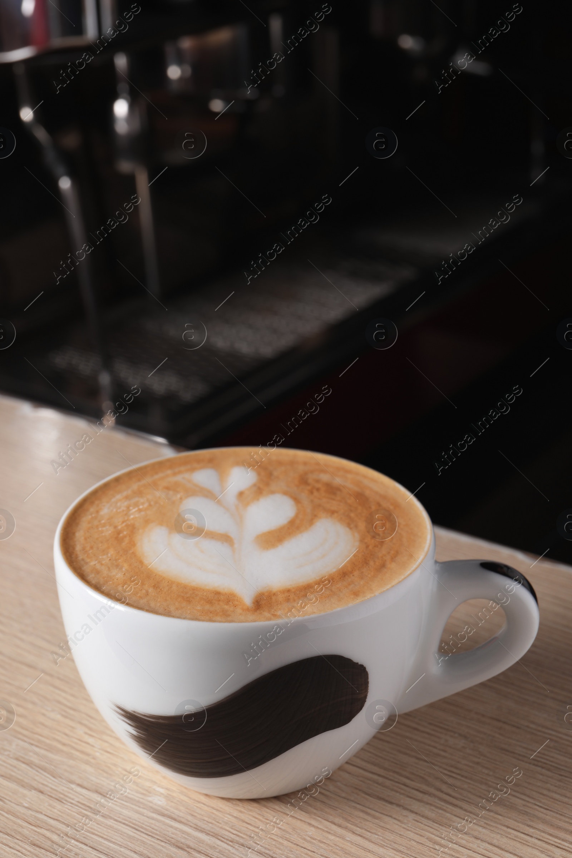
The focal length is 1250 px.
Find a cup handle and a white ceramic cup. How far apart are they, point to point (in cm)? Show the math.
Cup handle: at (484, 655), depth ≈ 34.1 cm
White ceramic cup: at (232, 664), depth ≈ 30.2 cm
Difference in the image plane ≈ 6.7 cm
Depth difference = 34.1 - 30.2 = 3.9 cm
Total distance = √(difference in the image plane² + depth difference²) = √(6.7² + 3.9²) = 7.8 cm
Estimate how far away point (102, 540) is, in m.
0.336
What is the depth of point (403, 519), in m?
0.342
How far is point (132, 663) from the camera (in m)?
0.312
